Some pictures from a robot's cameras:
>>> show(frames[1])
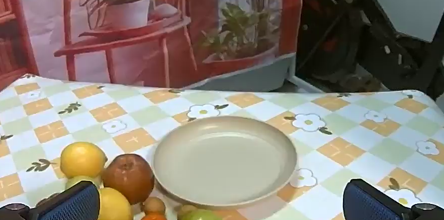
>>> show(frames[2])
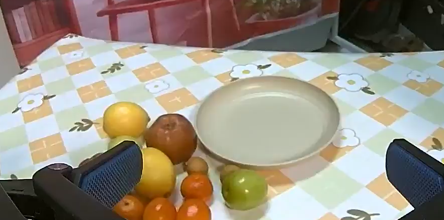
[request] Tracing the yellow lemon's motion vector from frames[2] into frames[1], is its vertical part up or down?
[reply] down
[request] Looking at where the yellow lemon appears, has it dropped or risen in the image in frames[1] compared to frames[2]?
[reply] dropped
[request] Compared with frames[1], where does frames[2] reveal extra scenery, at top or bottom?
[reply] bottom
